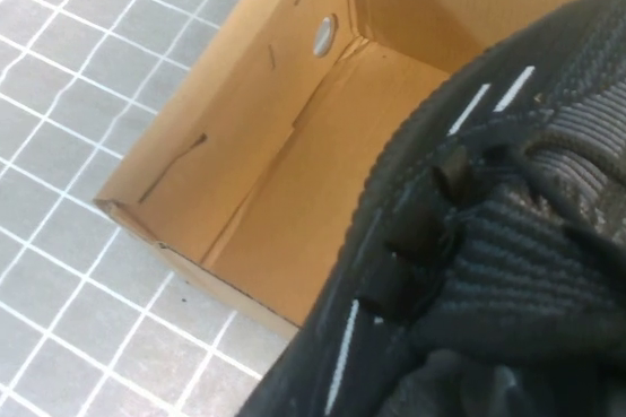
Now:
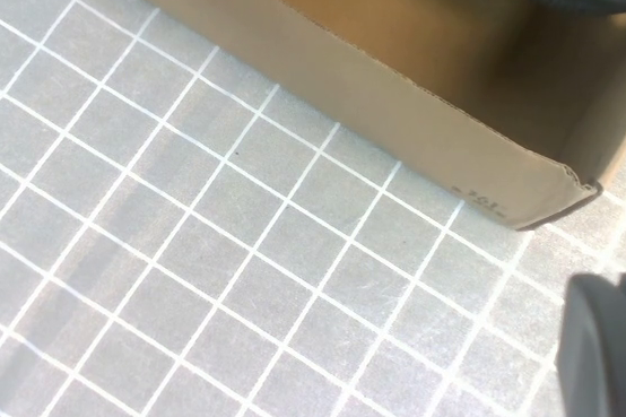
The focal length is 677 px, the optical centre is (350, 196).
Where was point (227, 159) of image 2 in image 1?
out of view
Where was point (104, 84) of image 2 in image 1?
[177, 410]
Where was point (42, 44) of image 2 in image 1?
[110, 367]
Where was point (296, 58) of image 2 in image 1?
hidden
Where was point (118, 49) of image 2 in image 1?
[191, 365]
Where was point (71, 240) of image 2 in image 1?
out of view
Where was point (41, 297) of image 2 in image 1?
out of view
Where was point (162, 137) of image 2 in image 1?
out of view
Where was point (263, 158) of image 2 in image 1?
out of view
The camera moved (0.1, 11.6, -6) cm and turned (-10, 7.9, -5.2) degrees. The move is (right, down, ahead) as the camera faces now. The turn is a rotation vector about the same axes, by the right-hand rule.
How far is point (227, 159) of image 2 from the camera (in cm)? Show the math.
Same point in image 1: out of view, so can't triangulate
Depth by eye ~ 44.4 cm
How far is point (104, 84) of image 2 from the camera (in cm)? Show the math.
Same point in image 1: (177, 410)
Lens distortion: small
With the camera's turn undone = (177, 410) rotated by (10, -7.9, 5.2) degrees = (68, 272)
Disparity in y = 272 - 84 = 188 px
Pixels from centre = 272 - 196 = 76 px
Depth = (focal length * move down - pixels from centre * move ahead) / disparity = (677 * 11.6 - 76 * (-6)) / 188 = (7853.2 - (-456)) / 188 = 8309.2 / 188 = 44.2 cm
